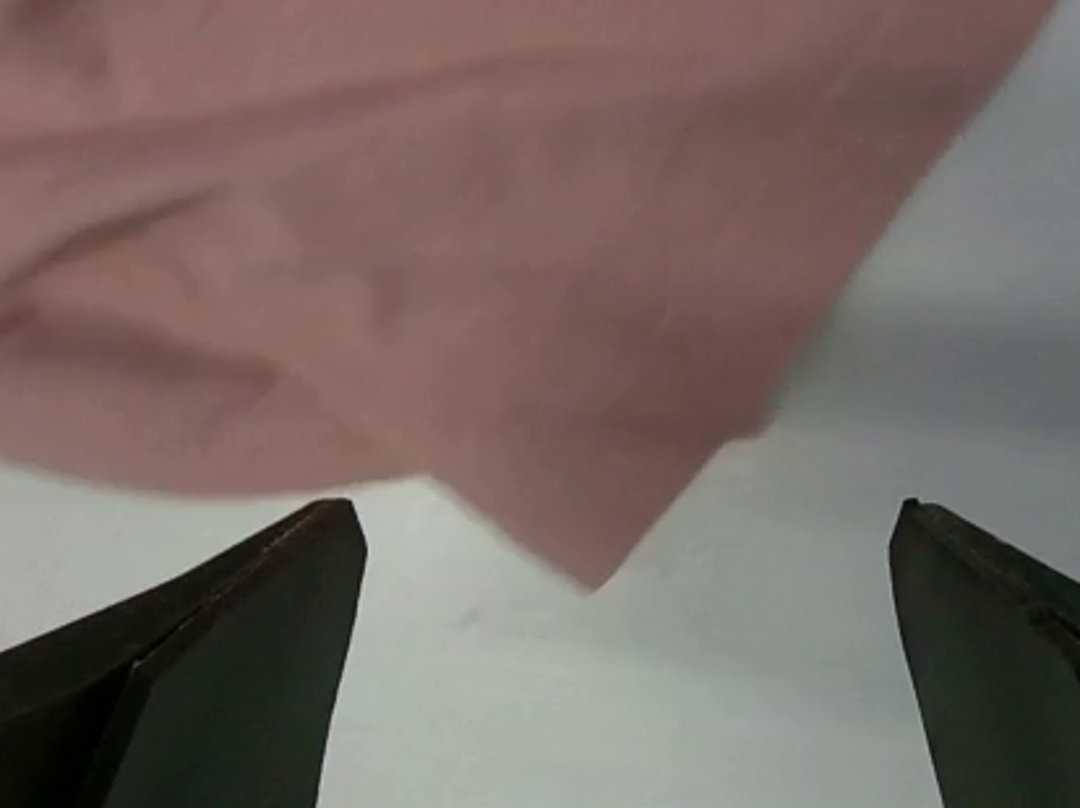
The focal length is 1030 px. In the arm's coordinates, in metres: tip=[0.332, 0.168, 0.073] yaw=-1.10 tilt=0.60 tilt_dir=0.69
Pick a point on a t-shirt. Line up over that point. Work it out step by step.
T-shirt: at (447, 152)
Going straight down, the gripper lands at: (674, 391)
Gap right in the image ≈ -0.047 m
Gap up in the image ≈ 0.049 m
Image right, in the arm's axes = (cos(yaw), sin(yaw)) = (cos(-1.10), sin(-1.10)) = (0.454, -0.891)
Image up, in the arm's axes = (-sin(yaw), cos(yaw)) = (0.891, 0.454)
Move = gap right × image right + gap up × image up = -0.047 × (0.454, -0.891) + 0.049 × (0.891, 0.454) = (0.022, 0.064) m
Target = tip + move = (0.332, 0.168) + (0.022, 0.064) = (0.354, 0.232) m
Length of the move = √(0.022² + 0.064²) = 0.068 m
Lined up before the move (within 0.02 m)? 0.068 ≥ 0.02, so no
